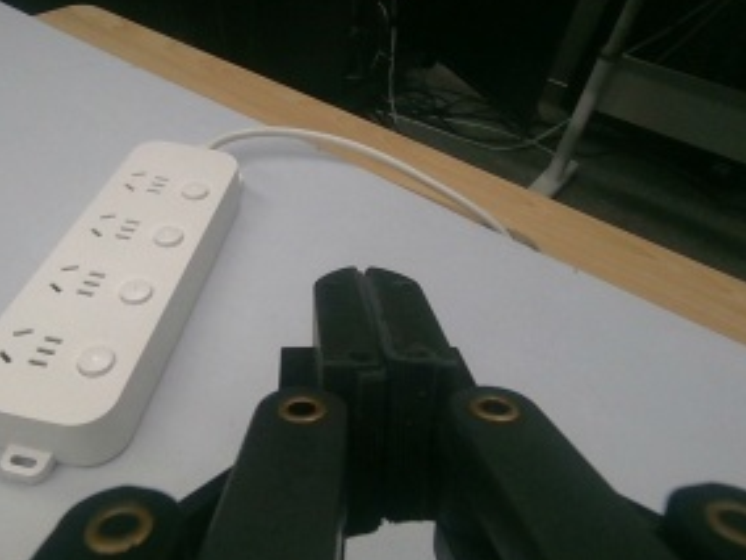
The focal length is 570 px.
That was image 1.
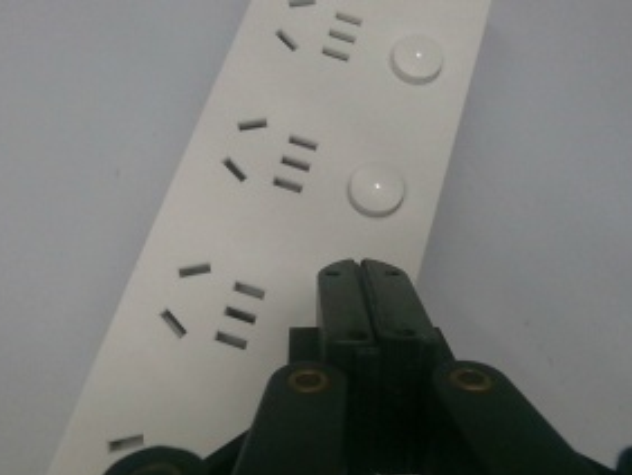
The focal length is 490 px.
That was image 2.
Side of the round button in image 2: right.
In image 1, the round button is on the left.
